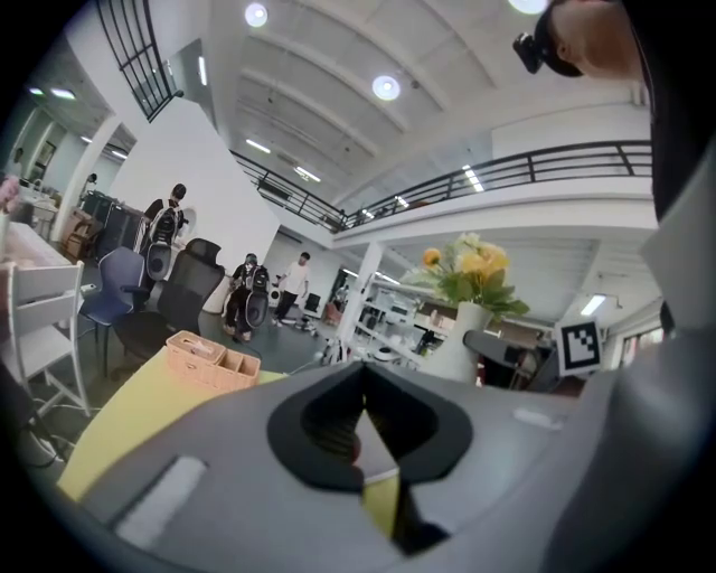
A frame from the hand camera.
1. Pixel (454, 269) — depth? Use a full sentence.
In camera coordinates, pixel (454, 269) has a depth of 0.25 m.
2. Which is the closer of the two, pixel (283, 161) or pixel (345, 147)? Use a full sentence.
Out of pixel (283, 161) and pixel (345, 147), closest to the camera is pixel (345, 147).
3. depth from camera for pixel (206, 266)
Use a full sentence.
The range from the camera to pixel (206, 266) is 1.05 m.
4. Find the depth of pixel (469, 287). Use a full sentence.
Pixel (469, 287) lies at roughly 0.23 m from the camera.
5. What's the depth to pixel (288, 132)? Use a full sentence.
Relative to the camera, pixel (288, 132) sits at a depth of 4.99 m.
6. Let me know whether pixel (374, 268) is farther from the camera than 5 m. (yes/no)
no
